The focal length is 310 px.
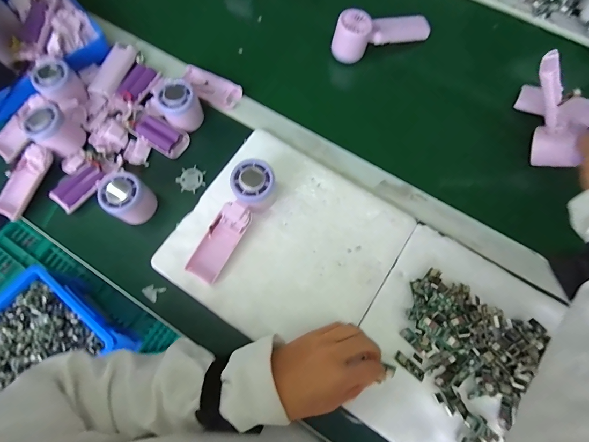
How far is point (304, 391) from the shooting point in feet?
0.983

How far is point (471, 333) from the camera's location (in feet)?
1.189

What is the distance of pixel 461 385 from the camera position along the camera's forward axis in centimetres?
36.3

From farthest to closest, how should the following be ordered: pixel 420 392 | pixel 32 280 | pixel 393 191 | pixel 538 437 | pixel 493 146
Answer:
pixel 32 280 → pixel 493 146 → pixel 393 191 → pixel 420 392 → pixel 538 437

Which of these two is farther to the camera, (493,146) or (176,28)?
(176,28)

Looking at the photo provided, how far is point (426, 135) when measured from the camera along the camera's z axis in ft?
1.862

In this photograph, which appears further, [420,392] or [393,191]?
[393,191]

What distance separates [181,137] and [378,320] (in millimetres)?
376

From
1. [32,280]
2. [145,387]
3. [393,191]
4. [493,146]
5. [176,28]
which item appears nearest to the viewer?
[145,387]

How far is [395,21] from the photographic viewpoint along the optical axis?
1.681ft

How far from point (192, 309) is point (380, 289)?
0.244 metres

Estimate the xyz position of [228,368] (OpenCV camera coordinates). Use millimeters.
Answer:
(-67, 151, 322)

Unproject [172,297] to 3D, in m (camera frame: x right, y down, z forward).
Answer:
(-0.160, 0.101, 0.414)

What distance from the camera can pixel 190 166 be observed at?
0.469 metres

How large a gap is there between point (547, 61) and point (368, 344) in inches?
14.88

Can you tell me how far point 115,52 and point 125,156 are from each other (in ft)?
0.610

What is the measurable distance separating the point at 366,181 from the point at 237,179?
0.608ft

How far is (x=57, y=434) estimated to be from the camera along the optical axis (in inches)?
10.62

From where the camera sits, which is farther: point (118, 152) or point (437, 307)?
point (118, 152)

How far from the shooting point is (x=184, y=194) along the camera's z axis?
45.5cm

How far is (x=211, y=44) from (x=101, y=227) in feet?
2.120

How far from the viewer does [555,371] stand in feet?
0.909

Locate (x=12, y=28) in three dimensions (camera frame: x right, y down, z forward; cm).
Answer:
(-43.7, -29.8, 48.7)
